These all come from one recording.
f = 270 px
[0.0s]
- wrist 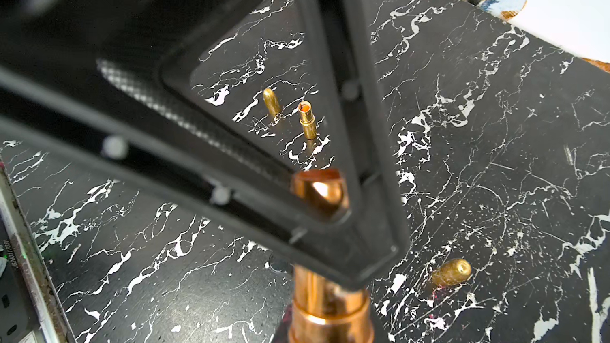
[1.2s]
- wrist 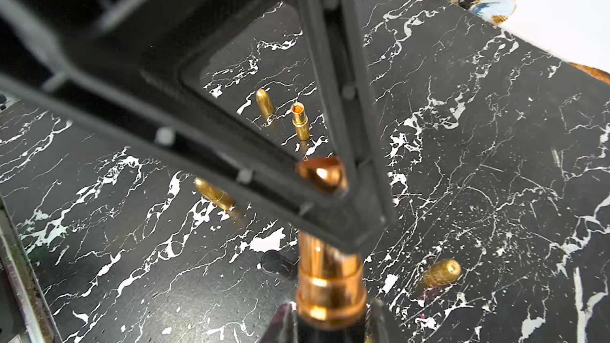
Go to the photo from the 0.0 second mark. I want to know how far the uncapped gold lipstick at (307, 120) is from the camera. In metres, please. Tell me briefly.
About 0.347 metres.
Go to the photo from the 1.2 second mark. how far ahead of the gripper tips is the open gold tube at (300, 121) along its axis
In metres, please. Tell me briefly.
That'd be 0.267 metres.
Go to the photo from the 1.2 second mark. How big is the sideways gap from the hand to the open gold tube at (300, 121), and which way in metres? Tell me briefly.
About 0.044 metres left.
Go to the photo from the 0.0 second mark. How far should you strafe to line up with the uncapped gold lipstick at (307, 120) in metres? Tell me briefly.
0.035 metres left, more or less.
